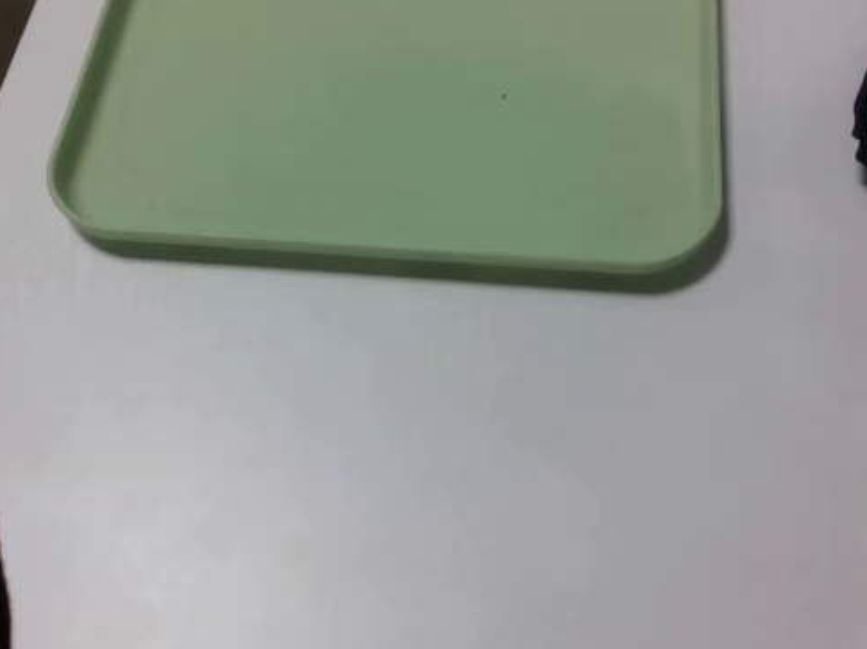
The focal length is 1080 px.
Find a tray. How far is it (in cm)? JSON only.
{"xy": [395, 52], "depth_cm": 45.3}
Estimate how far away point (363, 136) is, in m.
0.43
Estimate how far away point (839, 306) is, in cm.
38.6
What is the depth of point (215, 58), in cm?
45.5
